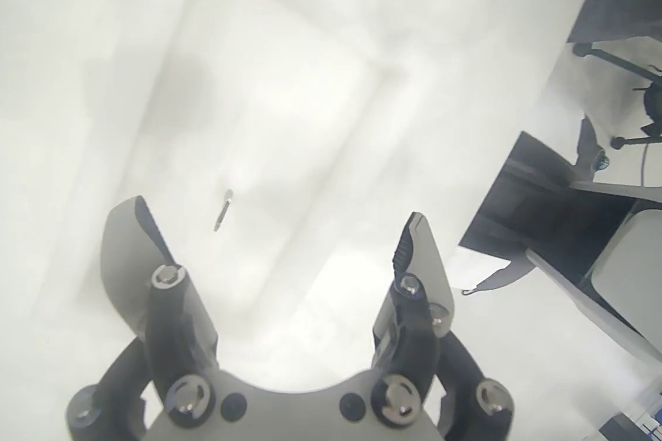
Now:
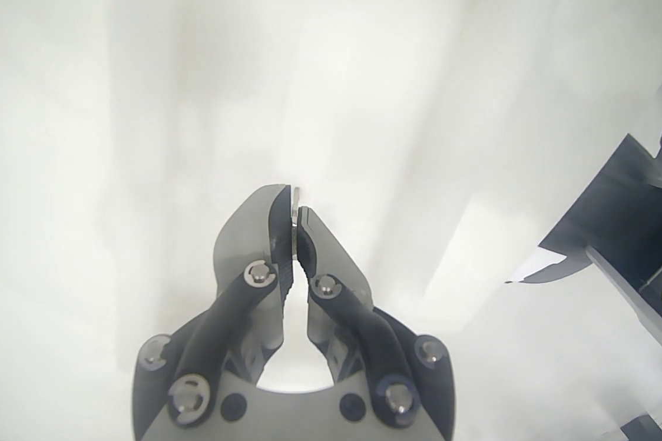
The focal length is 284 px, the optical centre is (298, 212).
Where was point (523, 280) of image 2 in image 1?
[477, 287]
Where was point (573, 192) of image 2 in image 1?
[479, 189]
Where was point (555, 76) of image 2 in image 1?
[442, 92]
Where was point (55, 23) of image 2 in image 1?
[16, 57]
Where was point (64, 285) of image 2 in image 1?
[13, 304]
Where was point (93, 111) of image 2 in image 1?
[47, 131]
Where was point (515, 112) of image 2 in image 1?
[414, 124]
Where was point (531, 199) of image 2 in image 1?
[444, 197]
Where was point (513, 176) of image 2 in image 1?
[424, 177]
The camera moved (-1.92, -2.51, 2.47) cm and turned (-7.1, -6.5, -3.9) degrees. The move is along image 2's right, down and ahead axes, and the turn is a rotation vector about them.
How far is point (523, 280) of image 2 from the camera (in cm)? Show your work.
Match in image 1: (477, 287)
Lens distortion: too large to triangulate
Estimated depth ≈ 79.7 cm
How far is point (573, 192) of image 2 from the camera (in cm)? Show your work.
Match in image 1: (479, 189)
Lens distortion: too large to triangulate
Estimated depth ≈ 22.3 cm
